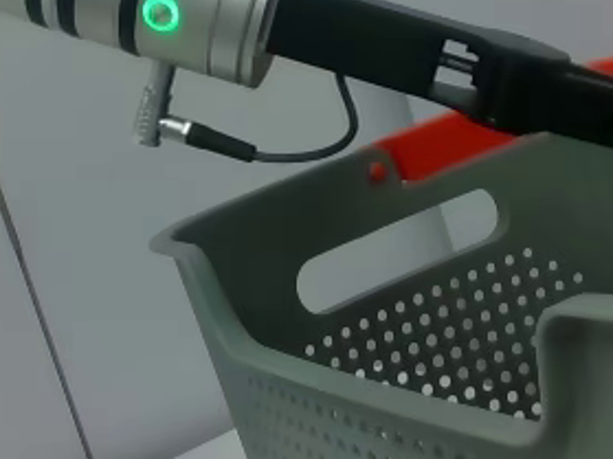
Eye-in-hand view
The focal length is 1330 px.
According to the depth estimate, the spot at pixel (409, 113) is 97 cm from the camera.
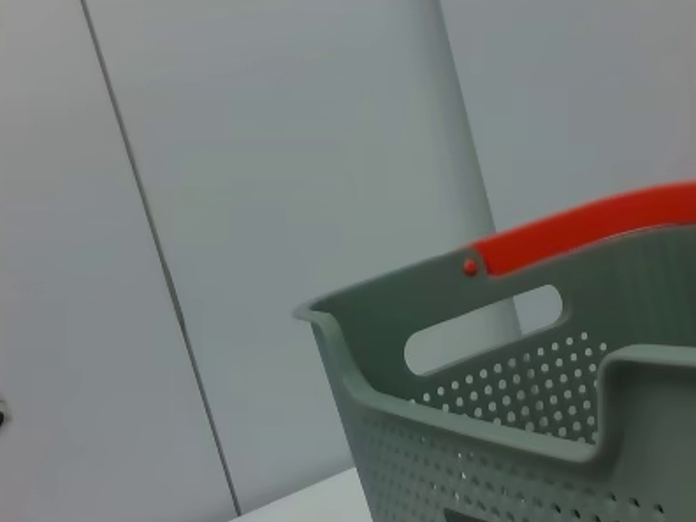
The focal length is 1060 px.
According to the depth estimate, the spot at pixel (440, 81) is 95 cm from the camera.
